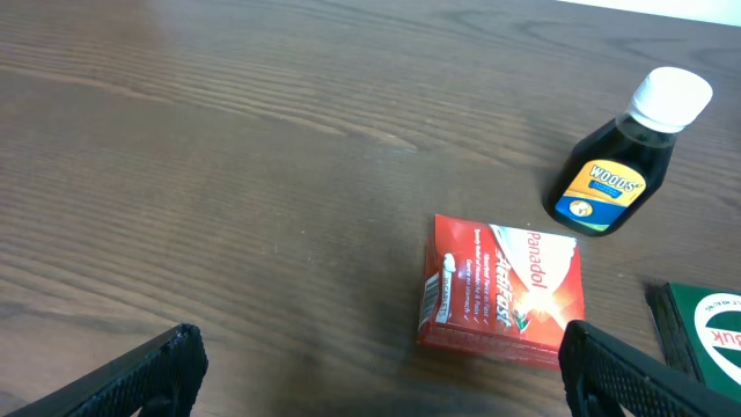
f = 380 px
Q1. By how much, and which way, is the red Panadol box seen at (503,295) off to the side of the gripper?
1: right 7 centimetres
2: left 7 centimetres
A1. 1

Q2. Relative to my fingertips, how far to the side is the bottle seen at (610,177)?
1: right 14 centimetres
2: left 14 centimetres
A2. 1

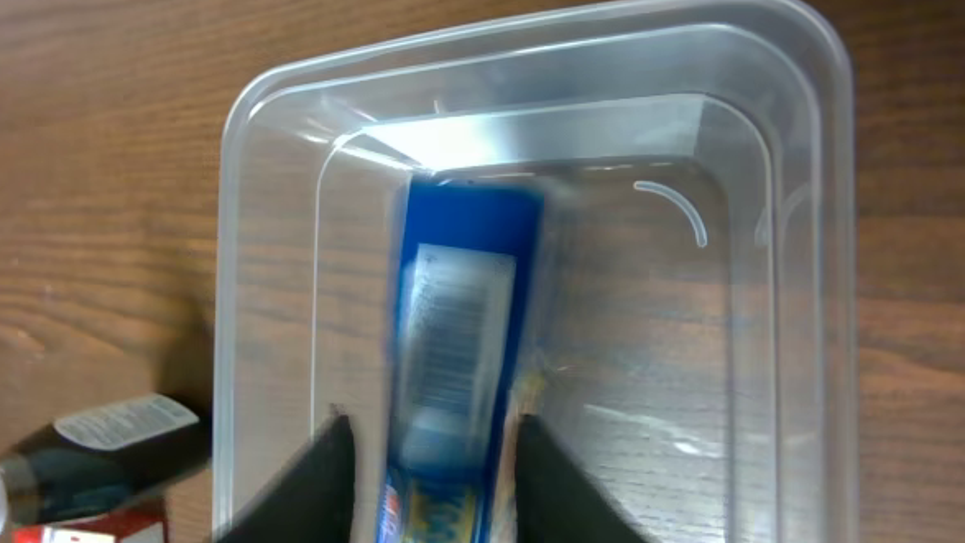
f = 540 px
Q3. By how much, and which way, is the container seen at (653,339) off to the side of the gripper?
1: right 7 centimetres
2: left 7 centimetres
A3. 1

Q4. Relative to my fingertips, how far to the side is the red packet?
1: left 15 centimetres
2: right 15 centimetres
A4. 1

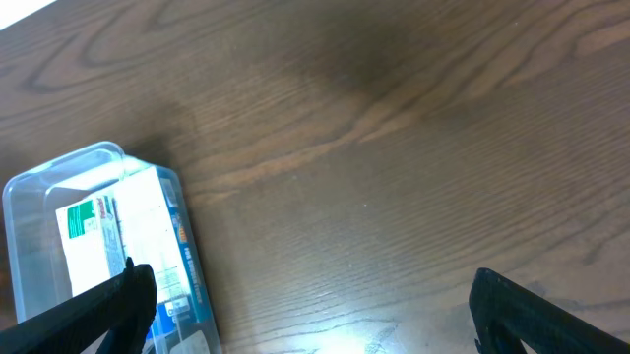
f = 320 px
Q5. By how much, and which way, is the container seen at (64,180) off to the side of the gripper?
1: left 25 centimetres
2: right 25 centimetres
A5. 1

